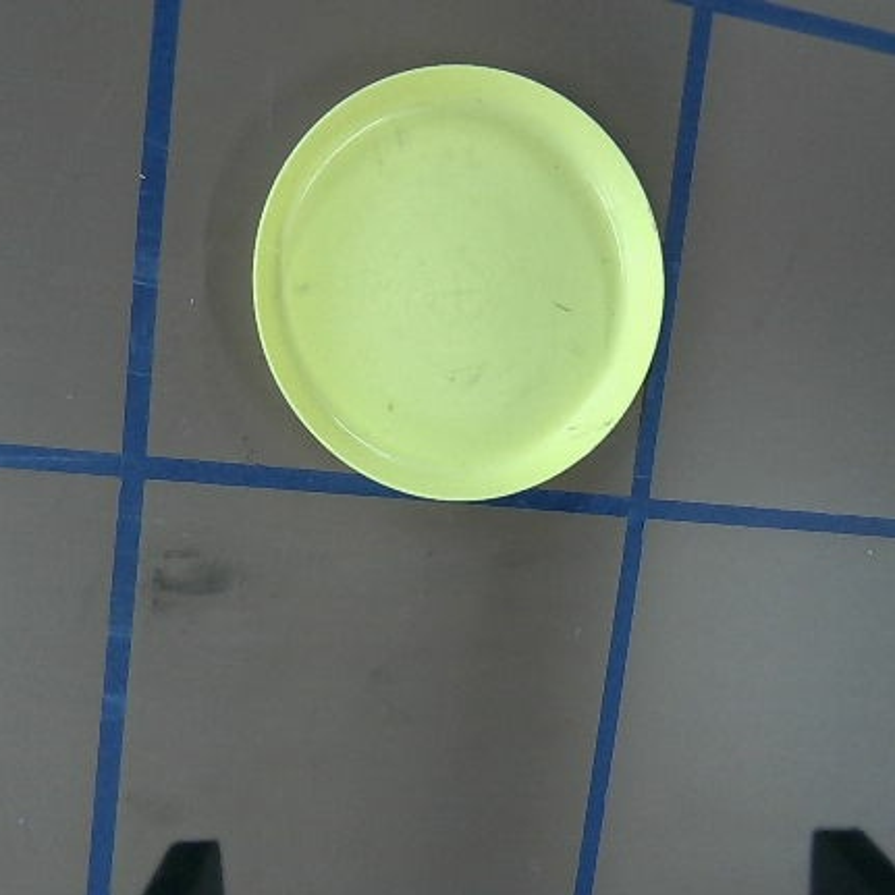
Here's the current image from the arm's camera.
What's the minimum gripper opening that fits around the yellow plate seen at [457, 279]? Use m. About 0.185 metres across.
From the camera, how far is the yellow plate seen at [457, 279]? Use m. Somewhere near 0.430 metres.
